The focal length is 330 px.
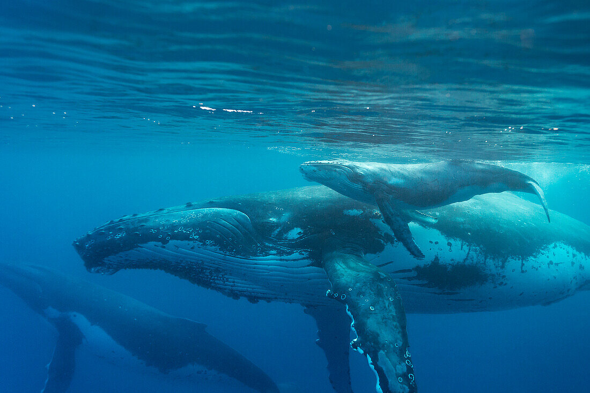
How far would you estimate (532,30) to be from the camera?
19.1ft

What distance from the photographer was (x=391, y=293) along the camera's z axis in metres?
4.50

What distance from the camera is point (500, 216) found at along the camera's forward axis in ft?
24.7

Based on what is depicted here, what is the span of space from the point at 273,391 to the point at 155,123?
16.9m

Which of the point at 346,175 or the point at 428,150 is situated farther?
the point at 428,150

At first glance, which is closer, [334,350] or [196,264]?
[196,264]

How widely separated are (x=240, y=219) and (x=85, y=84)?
953 centimetres

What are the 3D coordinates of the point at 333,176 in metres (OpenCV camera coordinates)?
(0.67, -0.34, 5.73)

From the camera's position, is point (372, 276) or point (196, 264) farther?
point (196, 264)

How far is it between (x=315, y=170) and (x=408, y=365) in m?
3.23

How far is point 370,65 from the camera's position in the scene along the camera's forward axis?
788cm

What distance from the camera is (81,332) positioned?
12.8 meters

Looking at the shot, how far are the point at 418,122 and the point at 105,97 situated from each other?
13.2m

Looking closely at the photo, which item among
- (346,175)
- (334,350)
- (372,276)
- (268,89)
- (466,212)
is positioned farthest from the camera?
(268,89)

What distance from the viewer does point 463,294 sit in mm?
6809

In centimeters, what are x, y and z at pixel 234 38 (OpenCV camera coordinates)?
(-129, -338, 694)

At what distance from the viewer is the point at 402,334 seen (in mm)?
4078

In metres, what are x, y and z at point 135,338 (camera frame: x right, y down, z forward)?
(-5.98, 5.34, 12.22)

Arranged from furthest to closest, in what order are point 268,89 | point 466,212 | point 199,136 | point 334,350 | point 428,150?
point 199,136
point 428,150
point 268,89
point 334,350
point 466,212

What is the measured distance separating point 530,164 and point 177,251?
1195 inches

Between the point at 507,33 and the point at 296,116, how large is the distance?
9.91 metres

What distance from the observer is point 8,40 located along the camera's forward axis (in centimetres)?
752

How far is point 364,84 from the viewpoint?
9.47 meters
